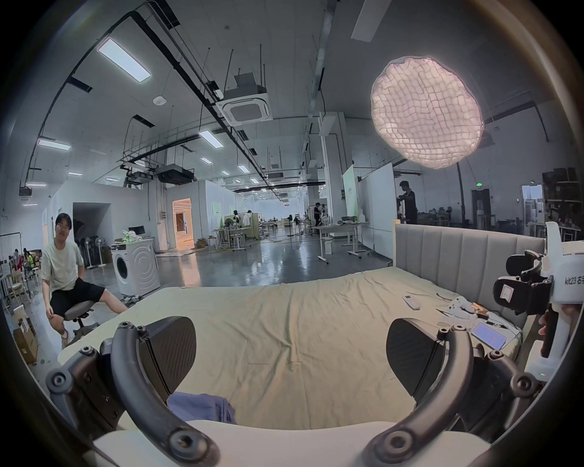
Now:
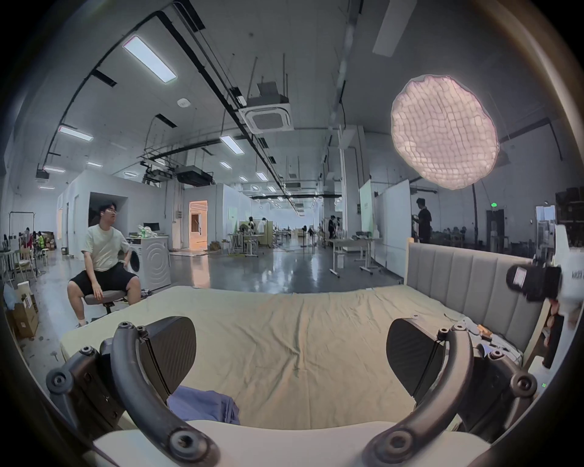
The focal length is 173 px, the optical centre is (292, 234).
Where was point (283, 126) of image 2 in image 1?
[262, 117]
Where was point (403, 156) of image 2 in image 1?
[385, 138]
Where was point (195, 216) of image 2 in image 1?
[180, 215]
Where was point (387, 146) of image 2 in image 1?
[368, 131]
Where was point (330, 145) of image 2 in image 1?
[311, 133]
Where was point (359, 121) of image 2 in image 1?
[339, 108]
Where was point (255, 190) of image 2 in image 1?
[238, 183]
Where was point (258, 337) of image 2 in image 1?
[249, 332]
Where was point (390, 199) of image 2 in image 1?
[373, 183]
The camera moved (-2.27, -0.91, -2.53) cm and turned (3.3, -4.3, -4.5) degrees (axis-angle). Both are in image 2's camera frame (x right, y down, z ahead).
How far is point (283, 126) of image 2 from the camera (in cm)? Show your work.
Match in image 1: (262, 117)
Lens distortion: too large to triangulate
Estimated depth ≈ 347.2 cm
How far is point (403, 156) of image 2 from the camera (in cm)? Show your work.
Match in image 1: (385, 138)
Lens distortion: too large to triangulate
Estimated depth ≈ 116.6 cm
